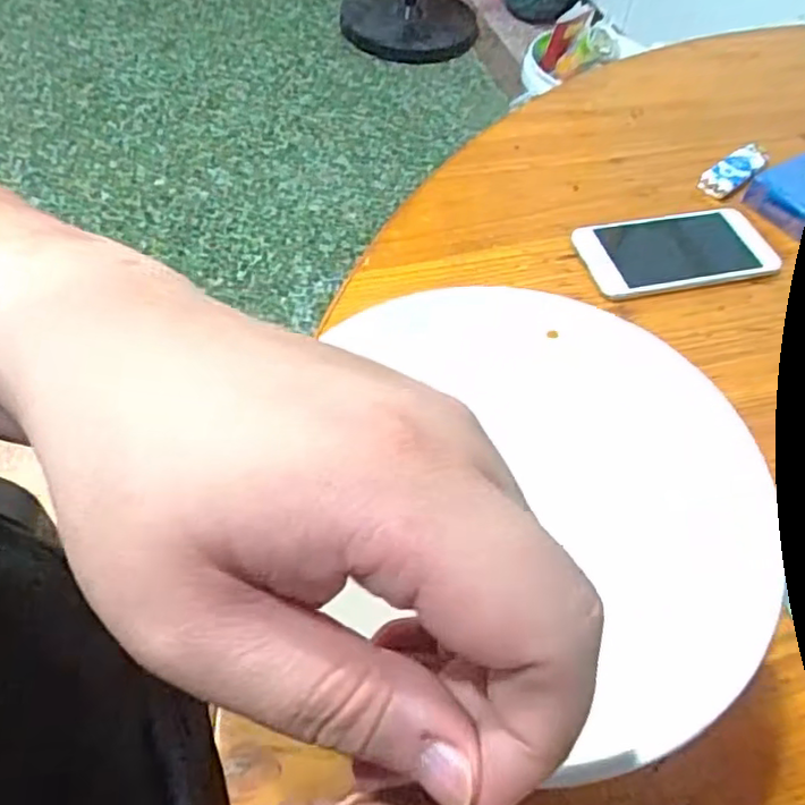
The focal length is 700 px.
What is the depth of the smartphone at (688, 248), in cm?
47.4
